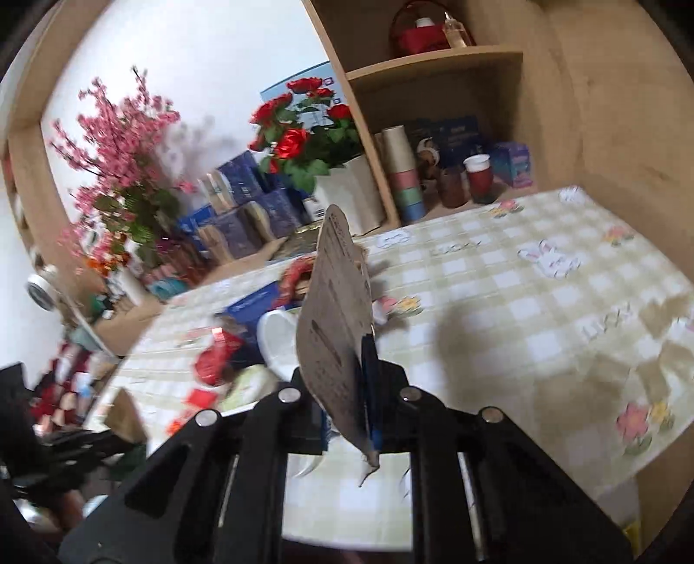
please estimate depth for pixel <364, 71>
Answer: ~413 mm.
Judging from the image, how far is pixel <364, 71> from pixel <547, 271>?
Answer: ~483 mm.
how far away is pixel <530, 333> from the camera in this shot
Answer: ~234 mm.
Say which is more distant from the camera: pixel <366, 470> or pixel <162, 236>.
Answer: Pixel <162, 236>.
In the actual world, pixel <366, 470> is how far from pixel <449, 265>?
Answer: ~307 mm.
